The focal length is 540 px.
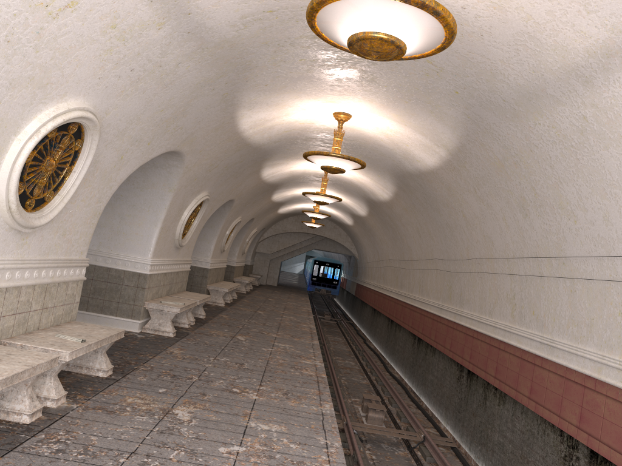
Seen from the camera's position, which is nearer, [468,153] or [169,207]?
[468,153]

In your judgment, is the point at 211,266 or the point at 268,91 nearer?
the point at 268,91

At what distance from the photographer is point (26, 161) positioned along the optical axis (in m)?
4.33

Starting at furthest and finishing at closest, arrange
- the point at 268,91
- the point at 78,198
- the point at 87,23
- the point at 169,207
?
the point at 169,207, the point at 268,91, the point at 78,198, the point at 87,23

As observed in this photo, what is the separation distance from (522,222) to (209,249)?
977 centimetres

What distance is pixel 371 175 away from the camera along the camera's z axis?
40.8ft

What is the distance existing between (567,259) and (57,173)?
17.9 feet

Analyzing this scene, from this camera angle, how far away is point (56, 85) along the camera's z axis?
4.12 m

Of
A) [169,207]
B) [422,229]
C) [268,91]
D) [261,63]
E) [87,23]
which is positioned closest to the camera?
[87,23]

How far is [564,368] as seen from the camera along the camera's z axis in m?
6.04

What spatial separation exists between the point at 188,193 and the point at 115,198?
49.9 inches

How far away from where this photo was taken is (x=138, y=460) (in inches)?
154

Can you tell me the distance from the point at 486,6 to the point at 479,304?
19.1ft

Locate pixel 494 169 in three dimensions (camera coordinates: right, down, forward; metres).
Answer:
(2.38, -0.82, 6.99)

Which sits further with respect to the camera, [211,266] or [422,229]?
[211,266]

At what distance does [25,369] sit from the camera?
155 inches

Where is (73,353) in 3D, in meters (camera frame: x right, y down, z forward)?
(-2.12, 1.07, 4.79)

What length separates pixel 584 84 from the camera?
4.38 metres

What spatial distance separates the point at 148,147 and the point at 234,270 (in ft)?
48.1

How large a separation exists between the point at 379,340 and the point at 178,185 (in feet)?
39.5

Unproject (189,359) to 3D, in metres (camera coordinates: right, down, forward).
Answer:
(-1.70, 1.77, 7.54)

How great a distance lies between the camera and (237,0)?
4.59 meters

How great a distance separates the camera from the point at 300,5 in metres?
4.89
